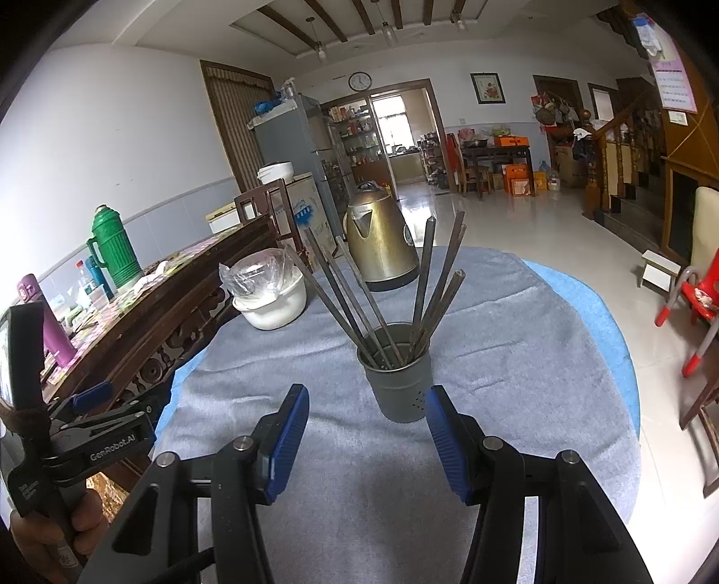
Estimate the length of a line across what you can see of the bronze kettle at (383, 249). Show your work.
Actual span ≈ 23.2 cm
Endpoints: (357, 189), (399, 286)
Span in the image = √((399 - 357)² + (286 - 189)²) = 106 px
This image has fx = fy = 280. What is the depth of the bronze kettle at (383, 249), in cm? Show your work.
Distance = focal length · actual span / span in the image = 280 · 23.2 / 106 = 61.3 cm
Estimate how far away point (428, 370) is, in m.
0.294
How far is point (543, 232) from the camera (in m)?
2.059
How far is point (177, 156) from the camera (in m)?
1.474
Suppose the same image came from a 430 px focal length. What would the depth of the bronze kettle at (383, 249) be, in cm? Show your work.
Distance = focal length · actual span / span in the image = 430 · 23.2 / 106 = 94.1 cm
